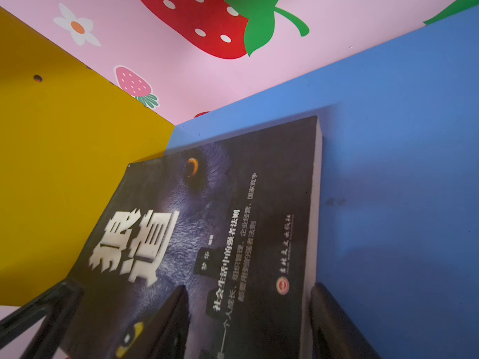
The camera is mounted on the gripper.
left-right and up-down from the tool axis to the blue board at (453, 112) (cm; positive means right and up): 8.5, 6.3
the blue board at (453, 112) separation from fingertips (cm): 11.0
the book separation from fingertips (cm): 5.6
